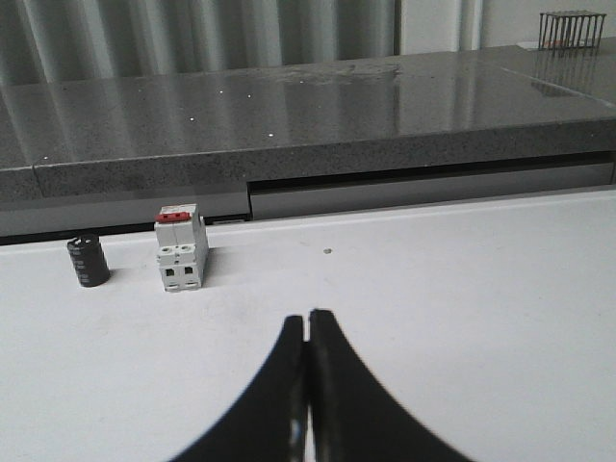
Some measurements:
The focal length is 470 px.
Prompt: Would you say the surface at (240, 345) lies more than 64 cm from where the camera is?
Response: No.

